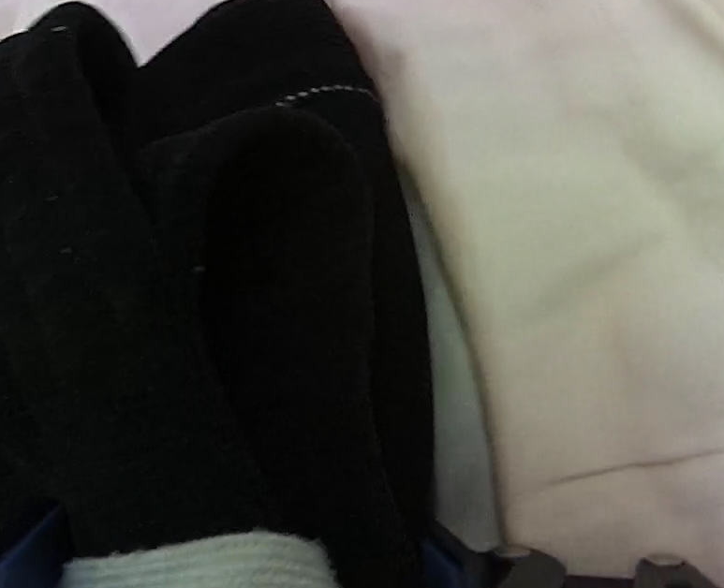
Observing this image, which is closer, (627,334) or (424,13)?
(627,334)

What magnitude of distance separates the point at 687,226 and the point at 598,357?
3.3 centimetres

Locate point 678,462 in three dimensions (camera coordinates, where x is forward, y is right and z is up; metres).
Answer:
(0.123, 0.063, -0.031)

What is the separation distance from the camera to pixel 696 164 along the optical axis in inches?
5.24

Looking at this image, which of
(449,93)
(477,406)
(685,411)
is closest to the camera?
(685,411)

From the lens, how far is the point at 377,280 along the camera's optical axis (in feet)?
0.462

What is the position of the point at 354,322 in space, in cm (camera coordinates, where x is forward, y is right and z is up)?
(13.2, -0.1, -0.5)

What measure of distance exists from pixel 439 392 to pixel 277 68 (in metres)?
0.091

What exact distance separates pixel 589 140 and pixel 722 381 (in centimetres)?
5.9

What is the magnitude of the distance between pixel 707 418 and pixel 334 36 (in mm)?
130

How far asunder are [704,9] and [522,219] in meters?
0.068

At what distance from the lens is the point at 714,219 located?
12.9 centimetres

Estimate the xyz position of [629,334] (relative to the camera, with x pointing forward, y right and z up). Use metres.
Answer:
(0.134, 0.055, -0.007)

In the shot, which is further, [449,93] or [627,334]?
[449,93]

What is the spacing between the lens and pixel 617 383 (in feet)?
0.436

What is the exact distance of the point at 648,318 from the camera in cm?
13.3

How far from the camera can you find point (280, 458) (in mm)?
123

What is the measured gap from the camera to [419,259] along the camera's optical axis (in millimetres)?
155

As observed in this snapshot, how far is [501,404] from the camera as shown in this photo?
145 mm

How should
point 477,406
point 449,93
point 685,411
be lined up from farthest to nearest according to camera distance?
point 449,93 > point 477,406 > point 685,411

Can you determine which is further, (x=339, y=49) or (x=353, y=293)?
(x=339, y=49)

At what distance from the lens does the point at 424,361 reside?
138mm

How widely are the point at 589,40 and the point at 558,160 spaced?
32mm
